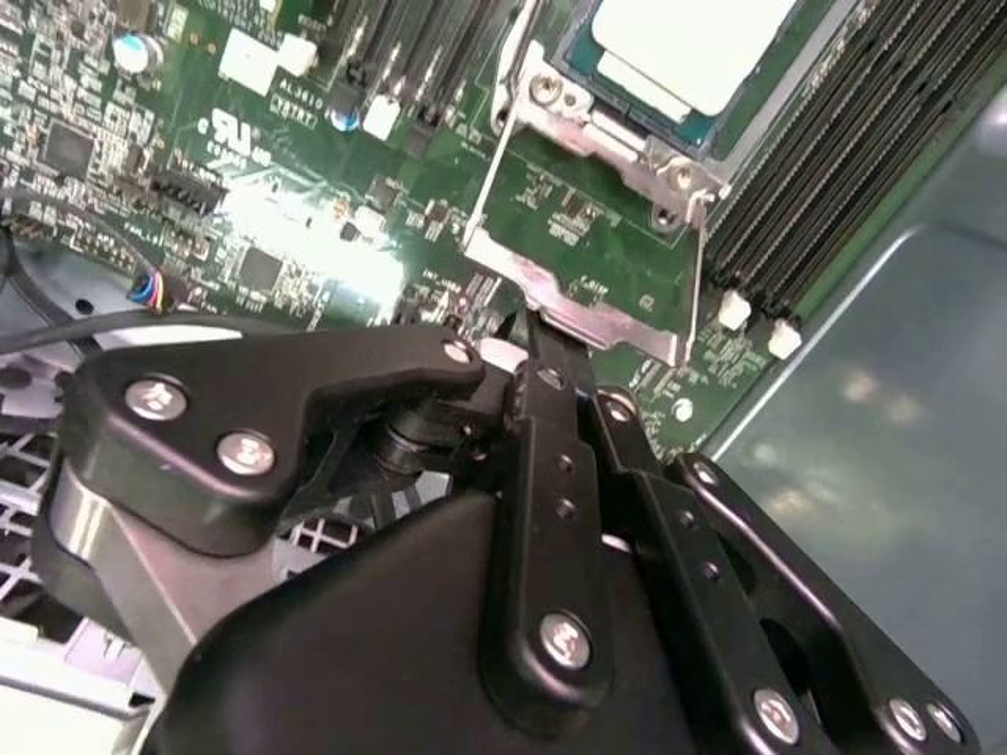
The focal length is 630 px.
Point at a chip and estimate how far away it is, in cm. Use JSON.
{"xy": [68, 148], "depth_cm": 17.1}
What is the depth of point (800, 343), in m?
0.191
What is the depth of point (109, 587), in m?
0.068
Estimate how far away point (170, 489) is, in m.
0.064
